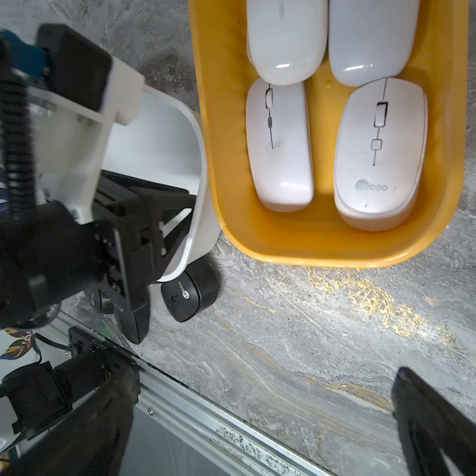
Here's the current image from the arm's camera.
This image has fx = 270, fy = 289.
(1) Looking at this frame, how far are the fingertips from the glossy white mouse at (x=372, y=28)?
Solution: approximately 0.208 meters
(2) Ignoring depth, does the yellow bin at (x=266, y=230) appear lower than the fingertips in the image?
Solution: no
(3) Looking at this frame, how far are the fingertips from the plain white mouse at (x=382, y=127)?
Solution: approximately 0.169 meters
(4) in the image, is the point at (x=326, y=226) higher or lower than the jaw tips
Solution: higher
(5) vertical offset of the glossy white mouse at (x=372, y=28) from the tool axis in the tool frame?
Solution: up 0.122 meters
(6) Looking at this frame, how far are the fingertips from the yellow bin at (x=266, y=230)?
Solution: approximately 0.148 meters
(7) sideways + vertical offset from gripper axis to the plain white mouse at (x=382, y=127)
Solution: right 0.078 meters / up 0.066 meters
